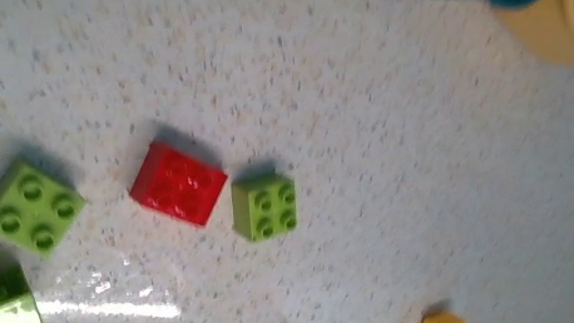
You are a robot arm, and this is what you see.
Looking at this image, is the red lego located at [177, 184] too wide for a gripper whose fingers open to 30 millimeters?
Yes
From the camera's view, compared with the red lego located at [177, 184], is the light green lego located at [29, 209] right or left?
Left
